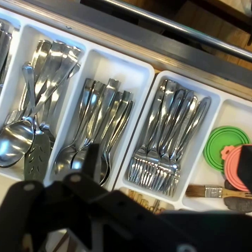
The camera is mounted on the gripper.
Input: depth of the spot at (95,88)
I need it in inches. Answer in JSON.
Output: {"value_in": 18.9}
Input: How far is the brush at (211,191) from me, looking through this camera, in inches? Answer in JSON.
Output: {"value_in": 20.0}
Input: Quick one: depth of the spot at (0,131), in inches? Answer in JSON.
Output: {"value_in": 18.4}
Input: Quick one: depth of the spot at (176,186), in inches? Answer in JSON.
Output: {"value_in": 19.4}
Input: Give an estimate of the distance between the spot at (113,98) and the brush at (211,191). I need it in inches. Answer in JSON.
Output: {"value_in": 10.4}
